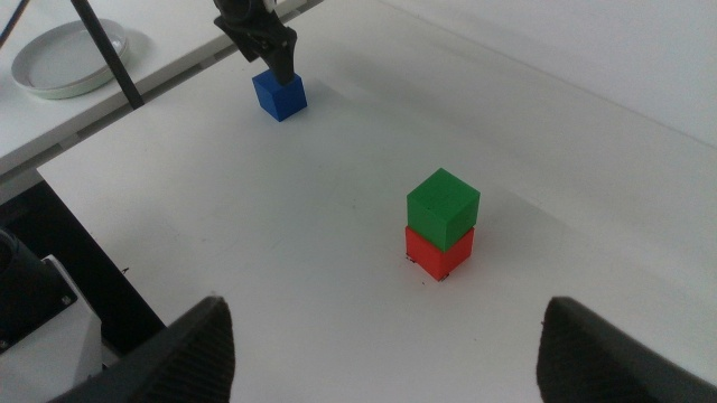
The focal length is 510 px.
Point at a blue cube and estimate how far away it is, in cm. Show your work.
Pixel: (282, 100)
Edge pixels: (260, 102), (301, 82)
Span in pixels = sqrt((301 - 260)^2 + (102 - 82)^2) = 46 px
Real span ≈ 6.5 cm
Distance from the camera = focal length * real span / span in pixels = 510 * 6.5 / 46 = 72.1 cm
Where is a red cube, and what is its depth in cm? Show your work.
Pixel: (439, 262)
Edge pixels: (406, 253), (469, 254)
Span in pixels = sqrt((469 - 406)^2 + (254 - 253)^2) = 63 px
Real span ≈ 6.6 cm
Distance from the camera = focal length * real span / span in pixels = 510 * 6.6 / 63 = 53.4 cm
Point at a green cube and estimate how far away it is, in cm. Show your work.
Pixel: (444, 199)
Edge pixels: (421, 236), (462, 181)
Span in pixels = sqrt((462 - 421)^2 + (236 - 181)^2) = 69 px
Real span ≈ 6.7 cm
Distance from the camera = focal length * real span / span in pixels = 510 * 6.7 / 69 = 49.5 cm
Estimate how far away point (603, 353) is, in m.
0.091
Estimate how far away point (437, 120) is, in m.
0.679
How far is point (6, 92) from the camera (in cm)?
79.7
